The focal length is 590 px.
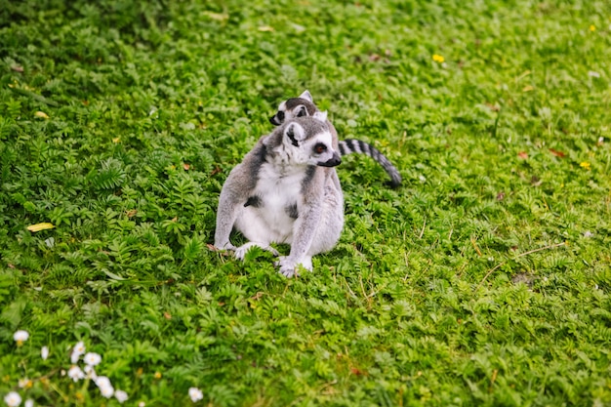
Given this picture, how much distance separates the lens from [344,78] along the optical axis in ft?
24.0

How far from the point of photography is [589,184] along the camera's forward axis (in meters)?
6.20

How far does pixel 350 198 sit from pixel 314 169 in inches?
40.3

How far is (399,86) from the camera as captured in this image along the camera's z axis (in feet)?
24.3

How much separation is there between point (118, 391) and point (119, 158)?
2.57 meters

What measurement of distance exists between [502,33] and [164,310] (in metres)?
6.99

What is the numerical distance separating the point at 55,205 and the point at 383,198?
290 cm

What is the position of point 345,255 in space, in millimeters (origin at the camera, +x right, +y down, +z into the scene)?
(333, 436, 4988)

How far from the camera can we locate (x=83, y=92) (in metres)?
6.21

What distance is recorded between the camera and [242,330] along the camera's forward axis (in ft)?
12.9

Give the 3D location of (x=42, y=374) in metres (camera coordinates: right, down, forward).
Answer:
(-1.54, 1.00, 3.46)

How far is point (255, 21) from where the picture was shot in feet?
26.5

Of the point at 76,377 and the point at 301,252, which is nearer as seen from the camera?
the point at 76,377

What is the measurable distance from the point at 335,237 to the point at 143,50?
377 cm

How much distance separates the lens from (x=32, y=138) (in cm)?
537

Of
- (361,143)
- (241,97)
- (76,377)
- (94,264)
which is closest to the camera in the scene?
(76,377)

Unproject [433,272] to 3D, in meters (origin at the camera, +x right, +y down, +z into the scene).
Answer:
(1.05, 0.57, 4.84)

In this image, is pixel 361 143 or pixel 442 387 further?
pixel 361 143

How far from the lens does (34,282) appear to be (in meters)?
4.11

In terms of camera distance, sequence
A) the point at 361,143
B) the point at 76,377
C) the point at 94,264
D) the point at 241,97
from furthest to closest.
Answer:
the point at 241,97 > the point at 361,143 > the point at 94,264 > the point at 76,377

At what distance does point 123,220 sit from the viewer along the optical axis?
4.73m

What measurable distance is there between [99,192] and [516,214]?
3876 millimetres

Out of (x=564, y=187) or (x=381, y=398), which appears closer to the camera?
(x=381, y=398)
